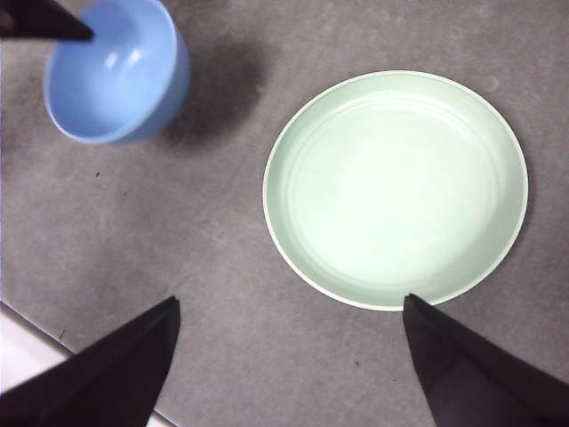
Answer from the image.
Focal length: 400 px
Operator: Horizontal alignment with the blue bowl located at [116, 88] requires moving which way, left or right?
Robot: left
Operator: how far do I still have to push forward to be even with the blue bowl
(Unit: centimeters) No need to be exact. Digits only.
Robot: 31
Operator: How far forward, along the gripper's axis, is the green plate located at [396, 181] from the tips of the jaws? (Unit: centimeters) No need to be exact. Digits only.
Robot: 22
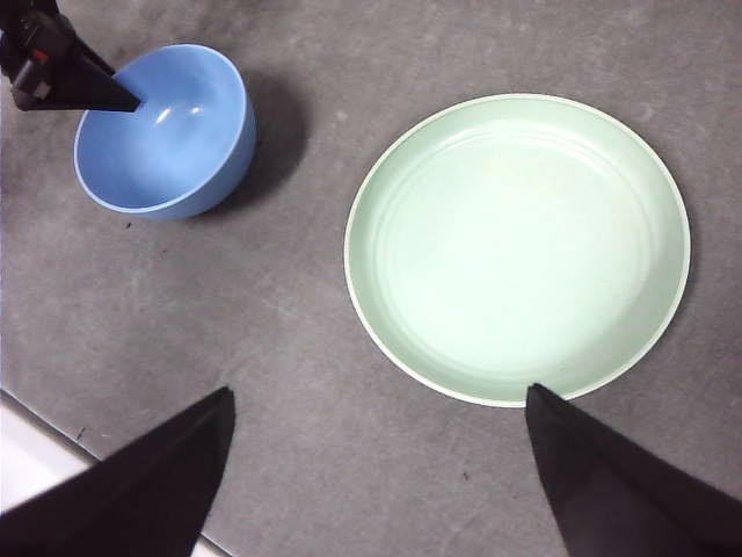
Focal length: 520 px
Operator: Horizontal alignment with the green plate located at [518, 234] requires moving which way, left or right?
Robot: right
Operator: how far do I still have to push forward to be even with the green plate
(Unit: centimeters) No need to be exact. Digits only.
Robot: 22
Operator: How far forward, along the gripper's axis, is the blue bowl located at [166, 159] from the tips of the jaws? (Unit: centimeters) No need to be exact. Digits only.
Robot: 32
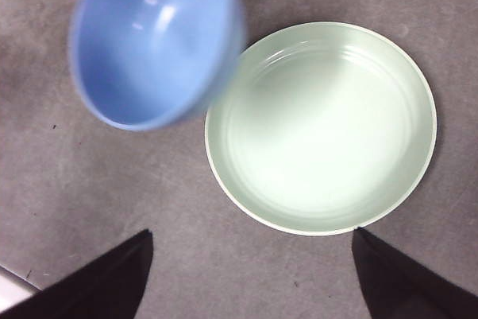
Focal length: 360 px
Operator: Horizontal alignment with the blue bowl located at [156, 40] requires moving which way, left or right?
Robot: left
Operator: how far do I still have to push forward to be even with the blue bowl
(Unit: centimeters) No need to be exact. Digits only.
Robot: 21
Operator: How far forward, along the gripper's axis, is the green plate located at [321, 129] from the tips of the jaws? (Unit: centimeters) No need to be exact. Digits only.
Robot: 22
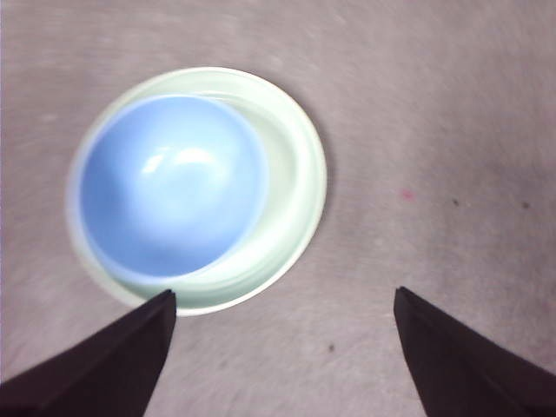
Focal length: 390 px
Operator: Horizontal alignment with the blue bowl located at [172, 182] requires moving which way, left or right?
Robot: left
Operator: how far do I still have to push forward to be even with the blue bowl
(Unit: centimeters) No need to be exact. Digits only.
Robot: 22
